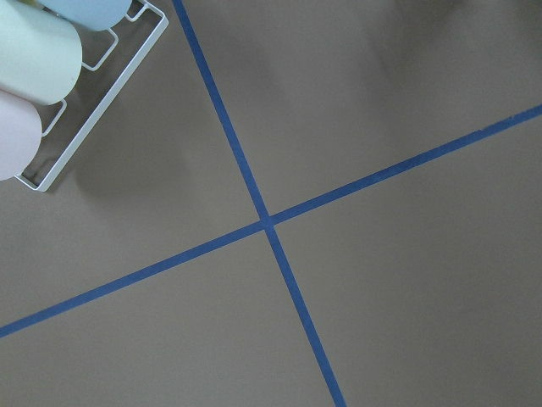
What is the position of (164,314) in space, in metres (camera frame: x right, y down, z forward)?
(-0.106, 0.108, 0.392)

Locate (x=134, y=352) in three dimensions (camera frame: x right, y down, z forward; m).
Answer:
(-0.136, 0.145, 0.391)

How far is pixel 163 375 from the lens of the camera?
1.272 feet

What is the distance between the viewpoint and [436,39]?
398 mm

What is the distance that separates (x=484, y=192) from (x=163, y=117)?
0.330 m

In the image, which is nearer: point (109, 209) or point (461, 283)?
point (461, 283)

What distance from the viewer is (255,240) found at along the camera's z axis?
0.393 meters

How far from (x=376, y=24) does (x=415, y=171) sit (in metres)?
0.157

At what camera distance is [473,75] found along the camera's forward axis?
39.3 centimetres

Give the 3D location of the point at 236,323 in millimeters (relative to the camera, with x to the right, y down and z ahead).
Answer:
(-34, 116, 388)

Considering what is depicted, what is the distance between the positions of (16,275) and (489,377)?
47.9cm

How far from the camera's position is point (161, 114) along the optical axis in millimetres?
409

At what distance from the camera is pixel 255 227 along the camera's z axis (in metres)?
0.394

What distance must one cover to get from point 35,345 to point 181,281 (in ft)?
0.535

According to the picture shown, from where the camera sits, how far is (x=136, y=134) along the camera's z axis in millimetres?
409

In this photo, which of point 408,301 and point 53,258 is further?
point 53,258

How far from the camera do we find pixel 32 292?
0.403 metres

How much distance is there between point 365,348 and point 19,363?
347mm

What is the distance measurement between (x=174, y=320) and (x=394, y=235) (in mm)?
233

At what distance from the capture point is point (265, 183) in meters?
0.397

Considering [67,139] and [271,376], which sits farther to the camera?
[67,139]
